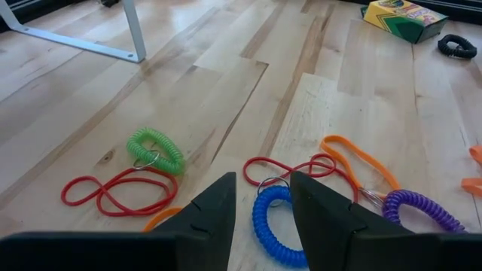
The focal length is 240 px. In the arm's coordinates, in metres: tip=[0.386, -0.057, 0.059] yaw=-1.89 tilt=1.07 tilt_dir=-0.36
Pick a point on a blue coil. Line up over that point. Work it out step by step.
Blue coil: pixel (291, 257)
Going straight down, the gripper lands at: (250, 239)
Offset right in the picture ~ 0.026 m
Offset up in the picture ~ -0.014 m
Picture right, in the arm's axes = (cos(yaw), sin(yaw)) = (cos(-1.89), sin(-1.89)) = (-0.314, -0.949)
Picture up, in the arm's axes = (-sin(yaw), cos(yaw)) = (0.949, -0.314)
Move = offset right * picture right + offset up * picture up = 0.026 * (-0.314, -0.949) + (-0.014) * (0.949, -0.314) = (-0.021, -0.020) m
New position = tip + move = (0.386, -0.057) + (-0.021, -0.020) = (0.365, -0.077) m
Distance to move = sqrt((-0.021)**2 + (-0.020)**2) = 0.029 m
Lined up before the move (within 0.02 m)? 0.029 >= 0.02, so no
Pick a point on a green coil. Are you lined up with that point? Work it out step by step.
Green coil: pixel (171, 165)
Going straight down, the gripper lands at: (250, 239)
Offset right in the picture ~ -0.064 m
Offset up in the picture ~ 0.056 m
Picture right, in the arm's axes = (cos(yaw), sin(yaw)) = (cos(-1.89), sin(-1.89)) = (-0.314, -0.949)
Picture up, in the arm's axes = (-sin(yaw), cos(yaw)) = (0.949, -0.314)
Move = offset right * picture right + offset up * picture up = -0.064 * (-0.314, -0.949) + 0.056 * (0.949, -0.314) = (0.073, 0.043) m
New position = tip + move = (0.386, -0.057) + (0.073, 0.043) = (0.459, -0.014) m
Distance to move = sqrt(0.073**2 + 0.043**2) = 0.085 m
Lined up (within 0.02 m)? 0.085 >= 0.02, so no
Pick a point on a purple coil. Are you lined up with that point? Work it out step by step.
Purple coil: pixel (399, 196)
Going straight down, the gripper lands at: (250, 239)
Offset right in the picture ~ 0.110 m
Offset up in the picture ~ 0.027 m
Picture right, in the arm's axes = (cos(yaw), sin(yaw)) = (cos(-1.89), sin(-1.89)) = (-0.314, -0.949)
Picture up, in the arm's axes = (-sin(yaw), cos(yaw)) = (0.949, -0.314)
Move = offset right * picture right + offset up * picture up = 0.110 * (-0.314, -0.949) + 0.027 * (0.949, -0.314) = (-0.009, -0.113) m
New position = tip + move = (0.386, -0.057) + (-0.009, -0.113) = (0.377, -0.170) m
Distance to move = sqrt((-0.009)**2 + (-0.113)**2) = 0.113 m
Lined up (within 0.02 m)? 0.113 >= 0.02, so no
